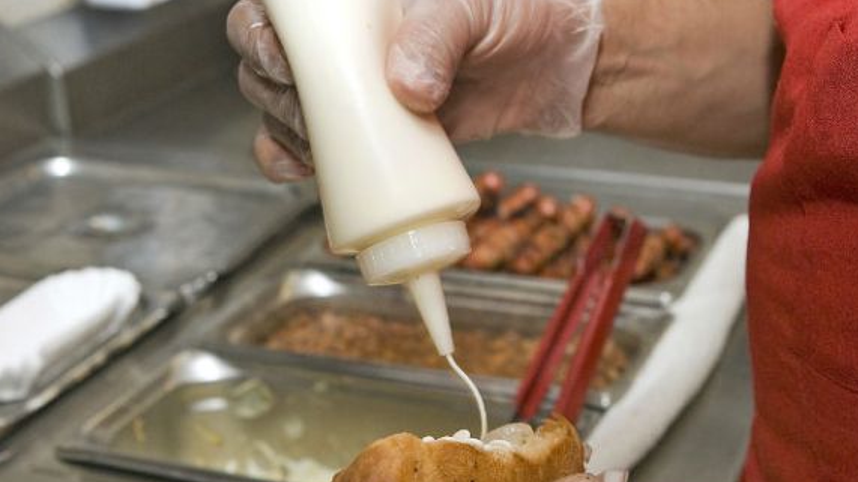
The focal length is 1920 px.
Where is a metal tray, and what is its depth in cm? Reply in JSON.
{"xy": [265, 421], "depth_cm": 110.0}
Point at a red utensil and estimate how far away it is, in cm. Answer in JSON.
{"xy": [585, 311], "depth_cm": 111.2}
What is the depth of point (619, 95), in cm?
93.5
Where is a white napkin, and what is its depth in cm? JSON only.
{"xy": [678, 356], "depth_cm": 109.6}
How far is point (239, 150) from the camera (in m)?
1.468
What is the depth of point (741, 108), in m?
0.923
